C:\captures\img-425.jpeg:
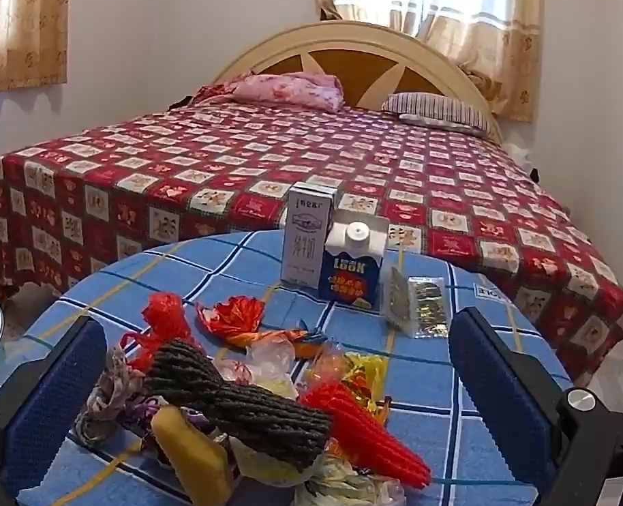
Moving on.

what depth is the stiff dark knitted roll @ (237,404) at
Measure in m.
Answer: 0.242m
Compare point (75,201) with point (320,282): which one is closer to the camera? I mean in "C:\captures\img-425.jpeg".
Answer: point (320,282)
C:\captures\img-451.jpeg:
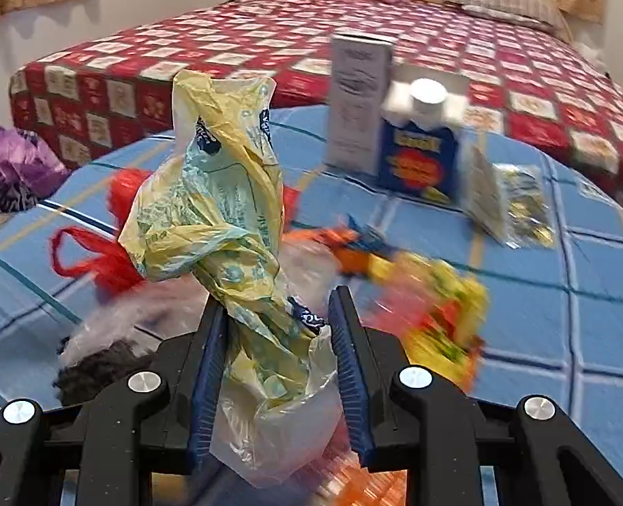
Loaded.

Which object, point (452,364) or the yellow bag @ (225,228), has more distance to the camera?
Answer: point (452,364)
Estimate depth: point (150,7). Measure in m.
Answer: 2.171m
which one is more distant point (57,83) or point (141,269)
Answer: point (57,83)
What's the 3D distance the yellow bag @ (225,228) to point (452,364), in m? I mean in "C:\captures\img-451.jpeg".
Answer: 0.129m
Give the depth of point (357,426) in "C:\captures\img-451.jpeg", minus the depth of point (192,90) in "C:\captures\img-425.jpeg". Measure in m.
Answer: -2.723m
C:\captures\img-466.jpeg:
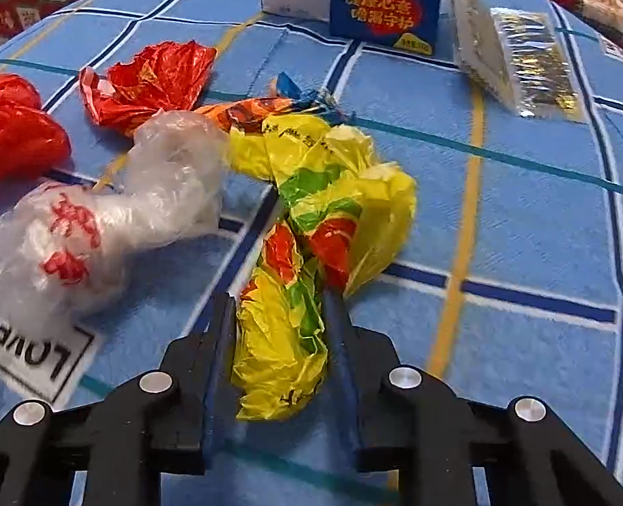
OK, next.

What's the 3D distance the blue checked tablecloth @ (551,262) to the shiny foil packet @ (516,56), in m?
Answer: 0.153m
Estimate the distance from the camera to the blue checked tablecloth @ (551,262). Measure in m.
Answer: 0.155m
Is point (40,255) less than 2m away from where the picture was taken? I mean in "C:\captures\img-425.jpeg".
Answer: yes
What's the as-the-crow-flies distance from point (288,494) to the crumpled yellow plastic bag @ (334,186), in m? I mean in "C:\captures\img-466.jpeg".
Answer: 0.099m
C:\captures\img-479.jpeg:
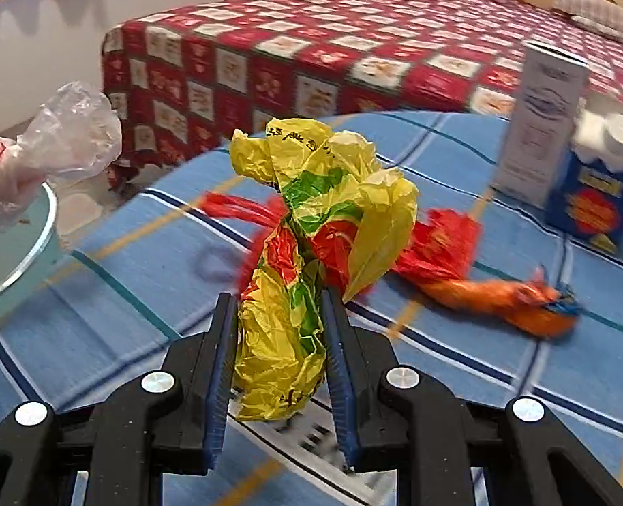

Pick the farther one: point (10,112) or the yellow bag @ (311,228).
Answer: point (10,112)
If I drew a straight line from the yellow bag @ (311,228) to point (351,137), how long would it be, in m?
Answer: 0.038m
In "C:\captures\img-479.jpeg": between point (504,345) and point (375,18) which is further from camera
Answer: point (375,18)
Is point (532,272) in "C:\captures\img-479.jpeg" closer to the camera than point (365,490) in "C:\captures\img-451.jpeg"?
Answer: no
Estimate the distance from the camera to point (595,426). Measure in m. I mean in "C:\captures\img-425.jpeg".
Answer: 0.062m
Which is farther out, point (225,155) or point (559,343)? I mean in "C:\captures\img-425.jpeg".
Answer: point (225,155)
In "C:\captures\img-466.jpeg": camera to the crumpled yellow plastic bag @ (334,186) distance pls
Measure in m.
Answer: 0.136m
